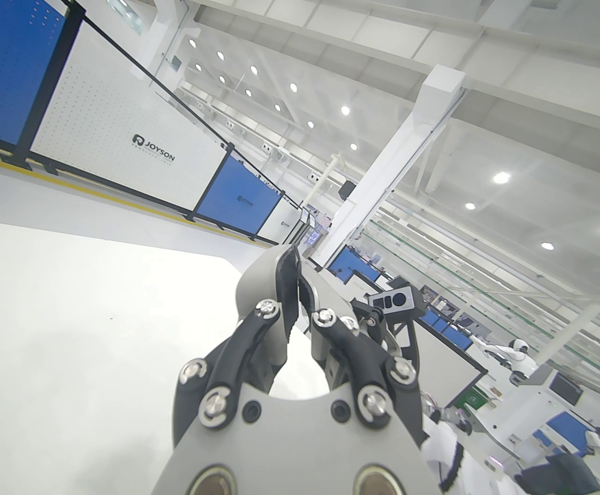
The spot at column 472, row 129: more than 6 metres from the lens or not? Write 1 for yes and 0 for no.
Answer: 0
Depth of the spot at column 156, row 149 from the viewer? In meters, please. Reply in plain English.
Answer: Relative to the camera, the spot at column 156, row 149 sits at a depth of 1.95 metres.
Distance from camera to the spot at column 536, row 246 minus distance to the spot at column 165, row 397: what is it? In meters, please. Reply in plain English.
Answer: The distance from the camera to the spot at column 536, row 246 exceeds that to the spot at column 165, row 397 by 3.08 metres.
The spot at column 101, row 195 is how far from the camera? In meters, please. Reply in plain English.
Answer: The camera is separated from the spot at column 101, row 195 by 1.90 metres.
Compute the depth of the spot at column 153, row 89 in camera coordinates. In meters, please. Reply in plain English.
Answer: The depth of the spot at column 153, row 89 is 1.69 metres.
